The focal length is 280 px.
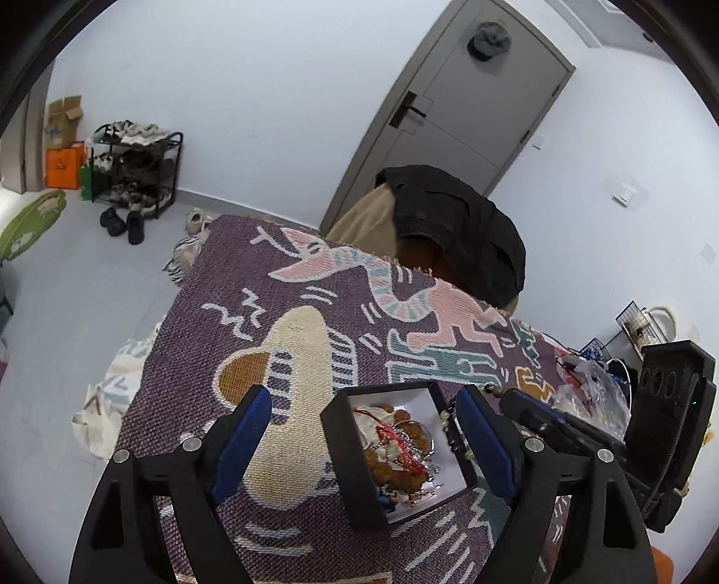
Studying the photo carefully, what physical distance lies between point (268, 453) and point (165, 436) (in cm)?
8.7

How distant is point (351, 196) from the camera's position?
1564 millimetres

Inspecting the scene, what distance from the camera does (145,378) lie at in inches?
6.61

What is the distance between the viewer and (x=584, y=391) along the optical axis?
1.437 ft

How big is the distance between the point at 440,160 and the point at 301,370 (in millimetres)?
1589

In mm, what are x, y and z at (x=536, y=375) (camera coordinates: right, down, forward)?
(365, 131, 486)

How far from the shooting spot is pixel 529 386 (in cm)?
44.2

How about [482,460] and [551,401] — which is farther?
[551,401]

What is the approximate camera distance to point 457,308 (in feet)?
1.559

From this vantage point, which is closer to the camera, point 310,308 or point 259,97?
point 310,308

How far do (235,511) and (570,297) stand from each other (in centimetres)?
127.8

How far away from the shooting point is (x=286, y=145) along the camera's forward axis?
1301mm

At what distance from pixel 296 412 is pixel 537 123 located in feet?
6.456

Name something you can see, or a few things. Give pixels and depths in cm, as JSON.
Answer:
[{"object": "black jewelry box", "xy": [360, 485], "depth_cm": 17.6}, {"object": "purple patterned cloth", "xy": [234, 315], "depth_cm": 26.9}]

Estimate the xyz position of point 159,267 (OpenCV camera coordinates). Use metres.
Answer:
(-0.988, -0.218, 1.078)

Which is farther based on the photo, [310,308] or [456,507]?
[310,308]

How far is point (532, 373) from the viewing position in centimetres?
48.2

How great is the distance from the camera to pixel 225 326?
0.255 meters
